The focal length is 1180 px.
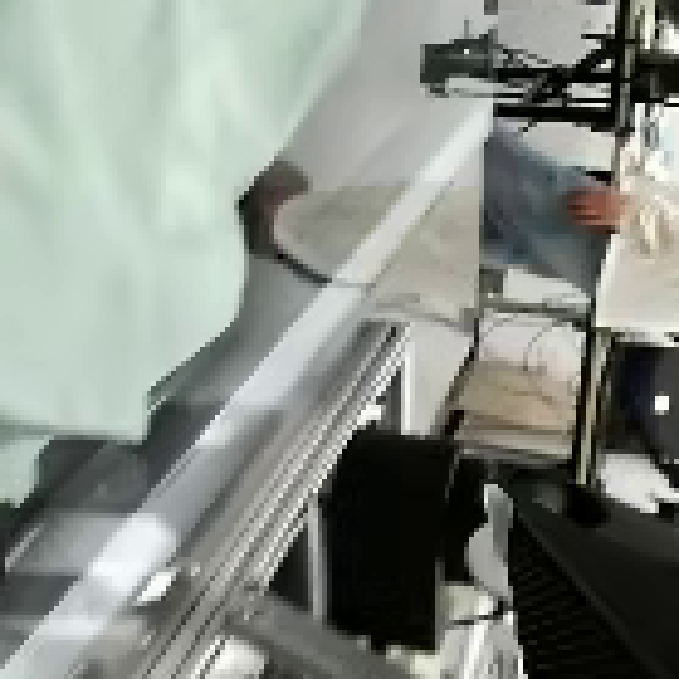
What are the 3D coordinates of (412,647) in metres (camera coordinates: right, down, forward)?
(0.046, 0.195, 0.746)

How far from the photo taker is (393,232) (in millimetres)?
849

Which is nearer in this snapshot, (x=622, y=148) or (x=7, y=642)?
(x=7, y=642)

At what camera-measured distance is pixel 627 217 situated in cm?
231.3

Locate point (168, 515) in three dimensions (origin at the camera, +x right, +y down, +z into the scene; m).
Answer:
(-0.078, 0.080, 0.530)

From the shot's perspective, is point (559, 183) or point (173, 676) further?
point (559, 183)

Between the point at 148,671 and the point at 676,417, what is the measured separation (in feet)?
9.894

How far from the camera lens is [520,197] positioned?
7.876 ft

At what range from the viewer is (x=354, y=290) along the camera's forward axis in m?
0.776

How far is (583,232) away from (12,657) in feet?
6.756

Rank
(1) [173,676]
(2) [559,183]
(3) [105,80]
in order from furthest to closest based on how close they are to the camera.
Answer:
(2) [559,183] → (1) [173,676] → (3) [105,80]

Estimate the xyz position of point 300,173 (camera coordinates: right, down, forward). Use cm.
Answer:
(-2.1, -9.0, 64.0)

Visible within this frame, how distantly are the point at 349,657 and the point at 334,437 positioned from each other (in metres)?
0.205

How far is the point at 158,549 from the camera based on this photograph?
527 millimetres

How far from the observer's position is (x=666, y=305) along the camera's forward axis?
230.6cm

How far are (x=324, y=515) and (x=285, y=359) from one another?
0.112 metres

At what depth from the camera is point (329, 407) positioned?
2.478ft

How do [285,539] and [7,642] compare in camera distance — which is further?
[285,539]

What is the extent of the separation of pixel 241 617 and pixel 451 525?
17.8 cm

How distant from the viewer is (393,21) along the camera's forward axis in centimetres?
77.0

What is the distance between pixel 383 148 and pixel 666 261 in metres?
1.599

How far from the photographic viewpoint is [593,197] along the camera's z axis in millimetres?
2344

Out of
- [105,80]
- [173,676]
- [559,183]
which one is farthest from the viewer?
[559,183]
